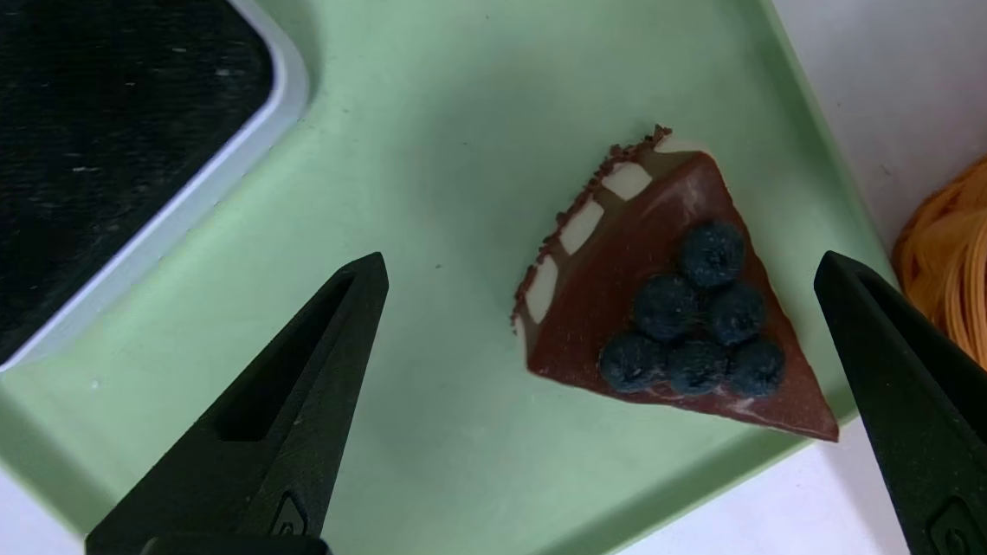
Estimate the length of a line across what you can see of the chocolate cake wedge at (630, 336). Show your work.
Actual size ≈ 6.0 cm
Opposite edges: (543, 377), (766, 273)
Size in pixels = √((766 - 543)² + (377 - 273)²) = 246 px
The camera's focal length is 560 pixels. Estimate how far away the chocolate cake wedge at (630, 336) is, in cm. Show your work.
Distance from the camera = focal length × actual size / size in pixels = 560 × 6.0 / 246 = 13.7 cm
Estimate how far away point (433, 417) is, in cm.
18.6
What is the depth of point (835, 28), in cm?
16.6
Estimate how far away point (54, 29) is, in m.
0.122
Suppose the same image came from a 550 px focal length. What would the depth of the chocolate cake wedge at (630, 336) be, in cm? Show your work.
Distance from the camera = focal length × actual size / size in pixels = 550 × 6.0 / 246 = 13.4 cm
